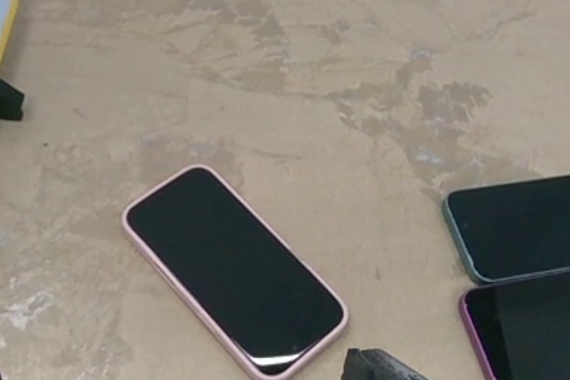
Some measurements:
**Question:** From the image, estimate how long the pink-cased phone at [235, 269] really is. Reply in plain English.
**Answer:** The physical length of the pink-cased phone at [235, 269] comes to roughly 15.1 cm.

